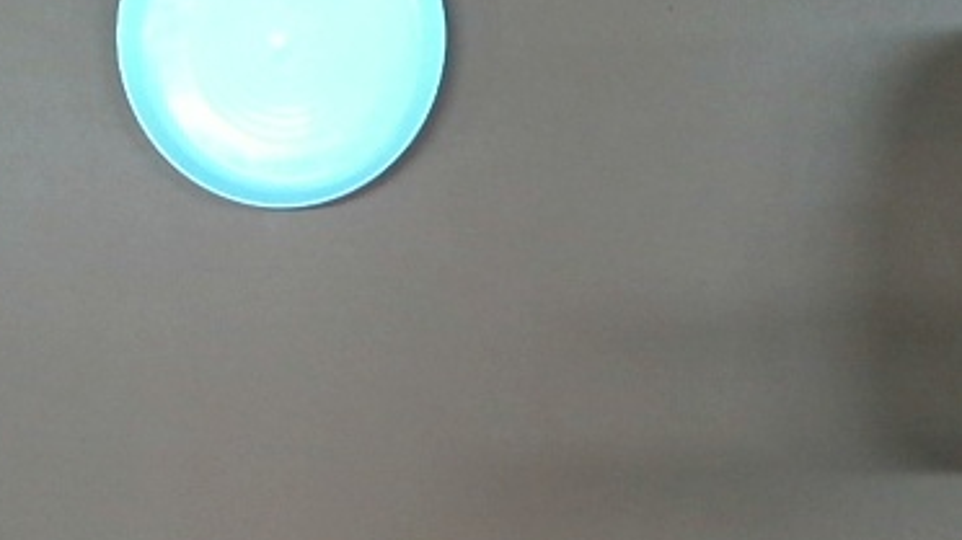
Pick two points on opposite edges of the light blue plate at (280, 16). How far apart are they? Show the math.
Physical size ~ 18.4 cm
Edge pixels: (117, 37), (446, 37)
Apparent size = 446 - 117 = 329 px
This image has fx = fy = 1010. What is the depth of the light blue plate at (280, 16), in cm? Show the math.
Depth = focal length * physical size / apparent size = 1010 * 18.4 / 329 = 56.5 cm
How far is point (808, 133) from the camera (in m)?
0.57
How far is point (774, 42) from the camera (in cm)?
56.3
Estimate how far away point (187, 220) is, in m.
0.59
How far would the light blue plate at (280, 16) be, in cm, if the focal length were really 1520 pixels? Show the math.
Depth = focal length * physical size / apparent size = 1520 * 18.4 / 329 = 85.0 cm
